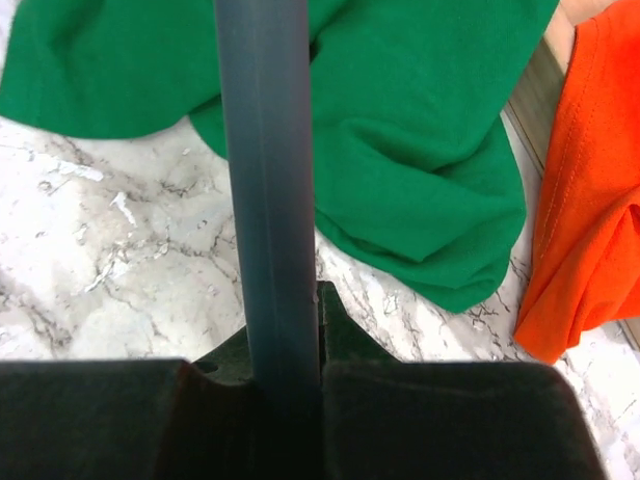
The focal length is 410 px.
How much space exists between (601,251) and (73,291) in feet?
0.871

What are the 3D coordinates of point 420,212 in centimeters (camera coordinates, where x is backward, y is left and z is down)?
(-18.2, -4.5, -1.2)

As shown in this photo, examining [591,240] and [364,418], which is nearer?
[364,418]

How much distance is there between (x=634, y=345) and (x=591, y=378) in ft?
0.112

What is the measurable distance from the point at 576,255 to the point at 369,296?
10.8 cm

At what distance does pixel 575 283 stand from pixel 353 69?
15.0 centimetres

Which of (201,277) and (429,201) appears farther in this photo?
(201,277)

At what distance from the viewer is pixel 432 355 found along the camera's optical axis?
240 millimetres

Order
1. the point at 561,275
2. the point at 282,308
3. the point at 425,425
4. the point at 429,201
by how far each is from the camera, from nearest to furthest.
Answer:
the point at 425,425 < the point at 282,308 < the point at 429,201 < the point at 561,275

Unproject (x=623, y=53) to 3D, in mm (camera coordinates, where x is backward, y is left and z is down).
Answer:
(-197, -150, -92)

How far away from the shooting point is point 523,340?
236 mm

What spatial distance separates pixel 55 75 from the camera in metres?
0.204

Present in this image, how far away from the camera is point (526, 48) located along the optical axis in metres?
0.193

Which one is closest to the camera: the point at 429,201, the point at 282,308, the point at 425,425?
the point at 425,425

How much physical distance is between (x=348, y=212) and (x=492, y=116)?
8.4 cm

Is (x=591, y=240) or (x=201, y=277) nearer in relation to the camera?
(x=591, y=240)

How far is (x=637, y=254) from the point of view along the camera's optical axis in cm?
18.8

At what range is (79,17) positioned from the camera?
0.193 metres

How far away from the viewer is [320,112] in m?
0.193

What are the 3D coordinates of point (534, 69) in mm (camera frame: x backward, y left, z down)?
(-209, -112, -89)

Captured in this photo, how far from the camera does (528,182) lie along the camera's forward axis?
24.7cm

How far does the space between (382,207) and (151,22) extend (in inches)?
5.52

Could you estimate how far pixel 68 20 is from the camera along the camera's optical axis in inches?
7.63
